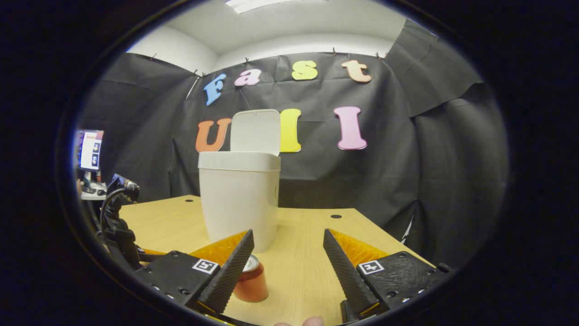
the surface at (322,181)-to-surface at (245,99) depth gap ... 17 cm
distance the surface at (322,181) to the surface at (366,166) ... 27 cm
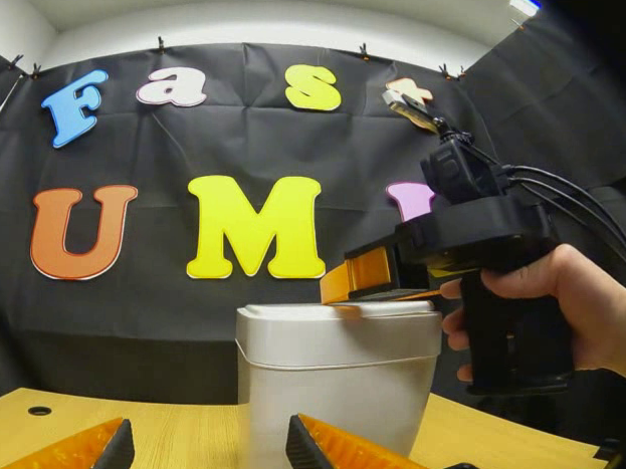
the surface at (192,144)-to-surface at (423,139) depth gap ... 18 cm
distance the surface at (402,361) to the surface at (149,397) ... 62 cm
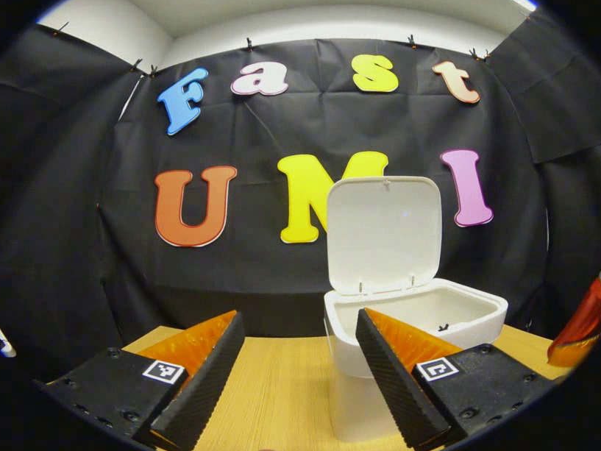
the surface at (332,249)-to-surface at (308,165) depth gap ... 35 cm
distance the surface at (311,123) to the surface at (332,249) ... 54 cm
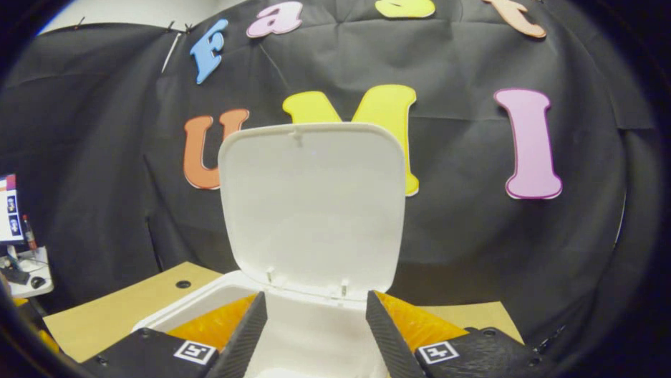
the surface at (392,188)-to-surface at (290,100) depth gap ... 41 cm
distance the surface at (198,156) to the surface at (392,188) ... 78 cm
